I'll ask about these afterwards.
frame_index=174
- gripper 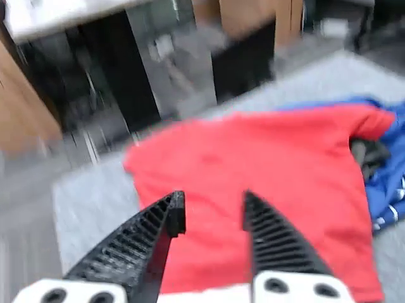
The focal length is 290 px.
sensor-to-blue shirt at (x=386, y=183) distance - 32.9 cm.
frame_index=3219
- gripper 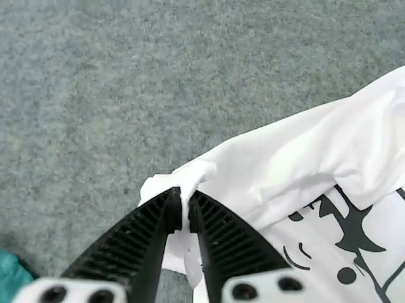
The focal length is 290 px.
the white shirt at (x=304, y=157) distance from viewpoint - 17.8 cm.
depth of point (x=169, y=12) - 25.3 cm.
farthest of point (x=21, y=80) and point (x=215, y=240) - Point (x=21, y=80).
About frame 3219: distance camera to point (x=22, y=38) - 25.3 cm.
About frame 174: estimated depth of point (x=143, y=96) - 136.5 cm.
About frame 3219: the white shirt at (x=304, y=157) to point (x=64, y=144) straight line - 17.2 cm.
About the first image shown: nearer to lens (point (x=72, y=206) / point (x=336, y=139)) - Point (x=336, y=139).
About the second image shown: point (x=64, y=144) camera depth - 22.0 cm.
